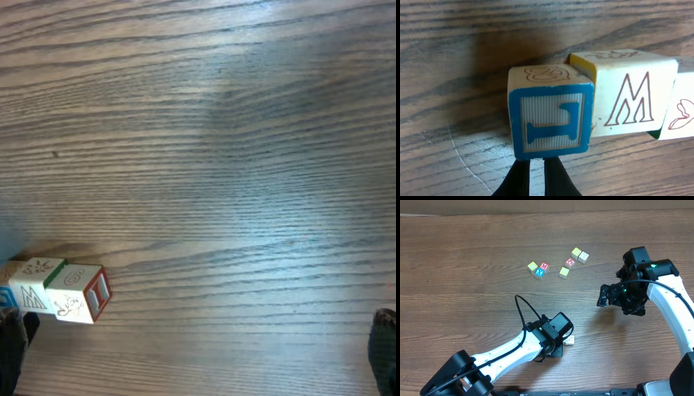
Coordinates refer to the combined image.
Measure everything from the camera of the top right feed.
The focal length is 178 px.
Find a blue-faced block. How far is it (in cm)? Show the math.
Position in the image: (550, 118)
Endpoints: (509, 114), (592, 109)
Size in pixels = √((592 − 509)² + (114 − 109)²) = 83 px
Real size ≈ 2.9 cm
Distance from the camera = focal length × real size ÷ size in pixels = 178 × 2.9 ÷ 83 = 6.2 cm
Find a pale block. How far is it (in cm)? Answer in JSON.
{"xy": [692, 103], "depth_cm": 6.9}
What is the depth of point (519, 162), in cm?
7.7
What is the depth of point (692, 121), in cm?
7.2
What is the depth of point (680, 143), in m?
0.119
